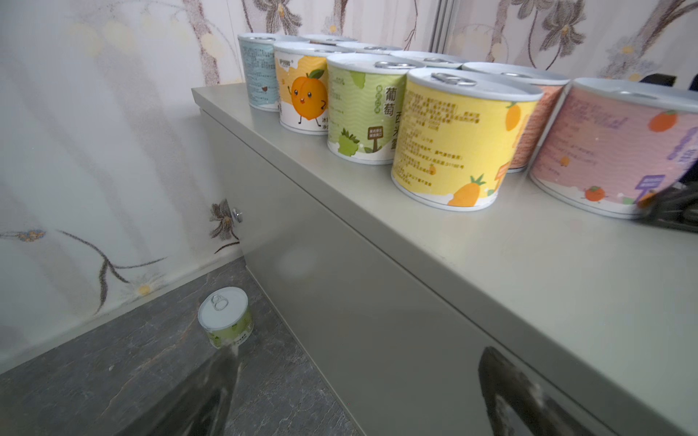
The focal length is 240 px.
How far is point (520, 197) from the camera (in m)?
0.166
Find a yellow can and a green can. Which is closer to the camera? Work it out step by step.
Yellow can: at (466, 111), depth ≈ 11.9 cm
Green can: at (226, 321), depth ≈ 38.9 cm
Compare the depths: 11.9 < 38.9
Answer: yellow can
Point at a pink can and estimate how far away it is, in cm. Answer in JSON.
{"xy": [619, 149], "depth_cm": 13.8}
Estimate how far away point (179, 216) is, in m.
0.489
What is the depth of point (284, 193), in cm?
22.7
